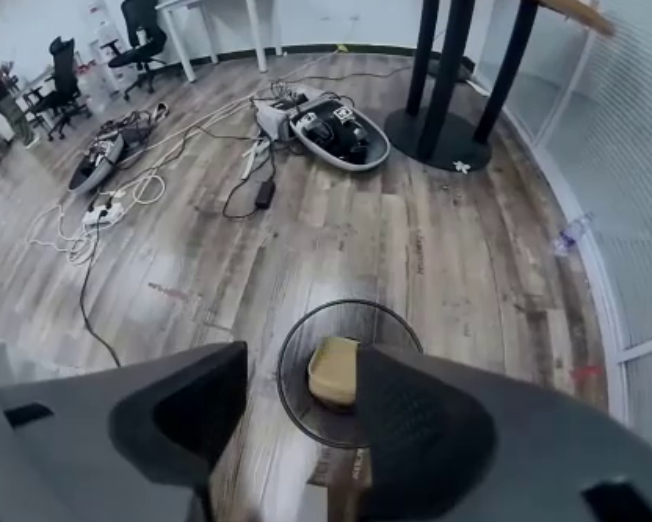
<question>Is distance camera to point [419, 91] smaller than 2 m? Format: JSON</question>
<answer>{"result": true}</answer>
<question>Is distance camera to point [101, 138] smaller than 0.6 m? Format: JSON</question>
<answer>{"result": false}</answer>
<question>Is distance camera to point [201, 141] smaller than 0.7 m? Format: JSON</question>
<answer>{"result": false}</answer>
<question>Is distance camera to point [270, 336] smaller than 1 m? Format: JSON</question>
<answer>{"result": true}</answer>
<question>Is distance camera to point [159, 90] smaller than 3 m? Format: JSON</question>
<answer>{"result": true}</answer>
<question>Is distance camera to point [215, 91] smaller than 0.64 m? Format: JSON</question>
<answer>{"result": false}</answer>
